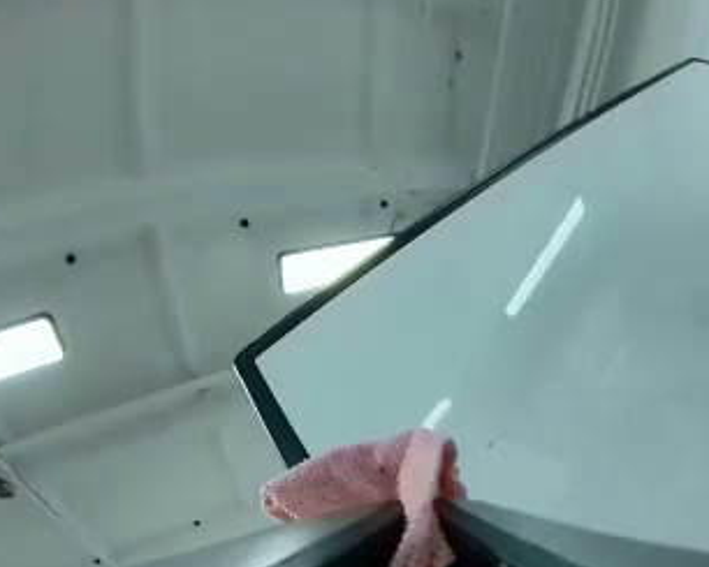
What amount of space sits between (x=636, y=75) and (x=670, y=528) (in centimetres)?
295.8

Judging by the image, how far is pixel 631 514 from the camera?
12.3 centimetres

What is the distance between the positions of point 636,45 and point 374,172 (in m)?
2.09

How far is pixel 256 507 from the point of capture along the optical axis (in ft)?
9.85

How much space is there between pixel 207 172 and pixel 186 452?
2052 millimetres

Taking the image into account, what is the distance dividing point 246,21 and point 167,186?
1.00 meters

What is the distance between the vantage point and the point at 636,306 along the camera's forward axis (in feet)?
0.68

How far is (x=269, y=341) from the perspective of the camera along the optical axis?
0.34 meters

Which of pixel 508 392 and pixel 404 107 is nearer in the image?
pixel 508 392

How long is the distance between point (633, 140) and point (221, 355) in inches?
99.87

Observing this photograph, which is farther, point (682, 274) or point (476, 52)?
point (476, 52)

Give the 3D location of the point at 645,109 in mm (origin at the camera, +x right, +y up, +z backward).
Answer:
(437, 288, -409)

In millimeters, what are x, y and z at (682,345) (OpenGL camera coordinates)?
(219, -37, -170)

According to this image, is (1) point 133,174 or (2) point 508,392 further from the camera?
(1) point 133,174

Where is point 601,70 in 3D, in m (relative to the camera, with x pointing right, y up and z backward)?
(1.540, 1.455, -1.781)

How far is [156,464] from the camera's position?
7.680 feet

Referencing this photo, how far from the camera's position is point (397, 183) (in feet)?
8.36

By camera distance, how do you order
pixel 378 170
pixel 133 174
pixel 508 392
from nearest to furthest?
pixel 508 392, pixel 133 174, pixel 378 170

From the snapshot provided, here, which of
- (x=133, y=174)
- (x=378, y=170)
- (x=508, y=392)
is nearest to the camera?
(x=508, y=392)

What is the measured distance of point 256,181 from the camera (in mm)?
2113

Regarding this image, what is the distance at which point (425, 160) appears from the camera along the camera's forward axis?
257.6 centimetres

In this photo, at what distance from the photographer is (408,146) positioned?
2.47 m

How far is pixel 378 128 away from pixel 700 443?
2482 mm
